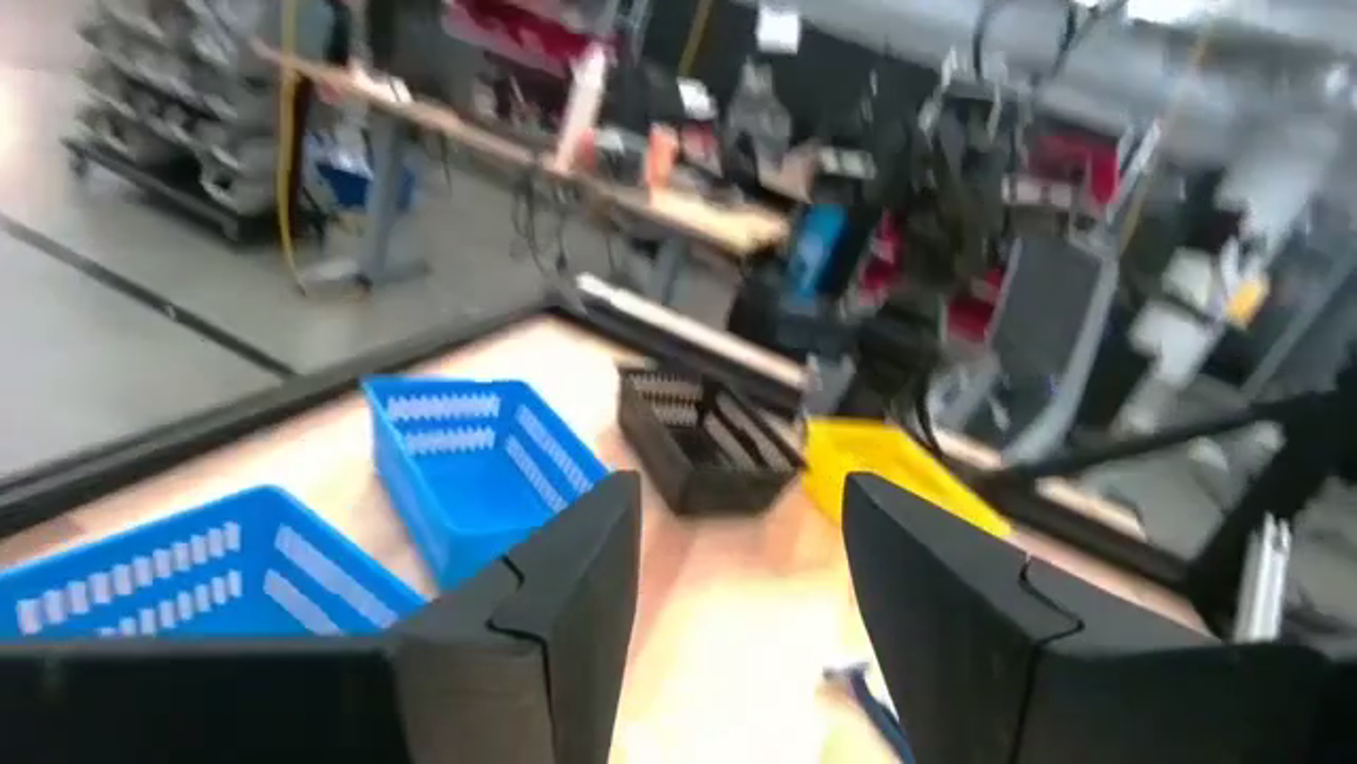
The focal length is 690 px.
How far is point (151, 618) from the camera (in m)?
0.286
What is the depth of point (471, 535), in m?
0.348
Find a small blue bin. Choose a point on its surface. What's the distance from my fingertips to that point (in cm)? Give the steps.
Where the fingertips would meet: pixel (747, 509), depth ~ 11.0 cm
Small blue bin: pixel (488, 465), depth ~ 47.8 cm
Ahead = object depth - fingertip depth = 47.8 - 11.0 = 36.8 cm
Right of the fingertips ~ -14.6 cm
Down from the fingertips ~ 3.4 cm
Total distance = sqrt(ahead**2 + right**2 + down**2) = sqrt(36.8**2 + (-14.6)**2 + 3.4**2) = 39.7 cm
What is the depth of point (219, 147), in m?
2.660
